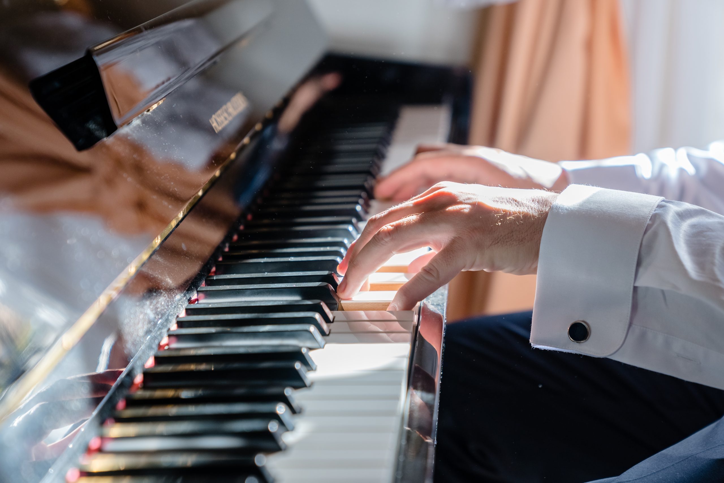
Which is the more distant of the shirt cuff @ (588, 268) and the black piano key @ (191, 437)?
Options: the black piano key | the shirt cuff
the shirt cuff
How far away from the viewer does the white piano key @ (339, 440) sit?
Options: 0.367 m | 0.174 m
0.367 m
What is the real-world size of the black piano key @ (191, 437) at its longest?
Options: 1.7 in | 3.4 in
3.4 in
